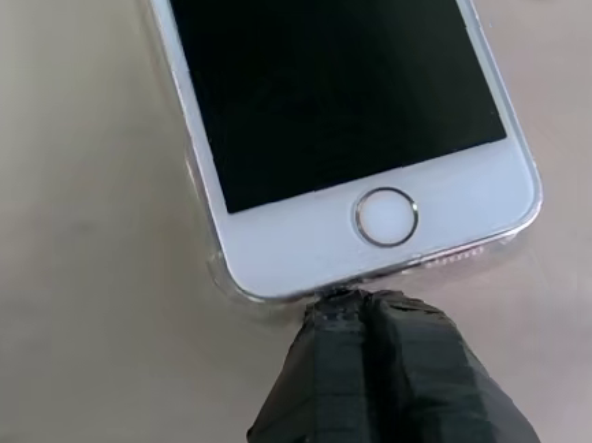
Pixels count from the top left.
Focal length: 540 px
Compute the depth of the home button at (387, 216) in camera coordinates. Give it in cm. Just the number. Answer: 9.8
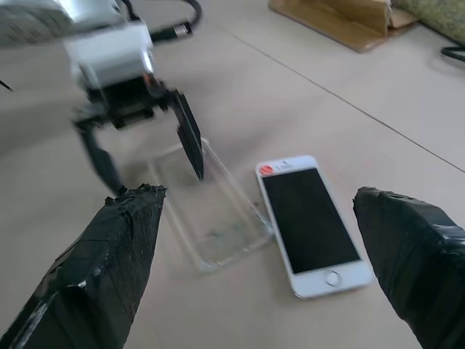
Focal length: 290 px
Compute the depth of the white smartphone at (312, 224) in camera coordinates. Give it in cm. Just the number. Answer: 21.8
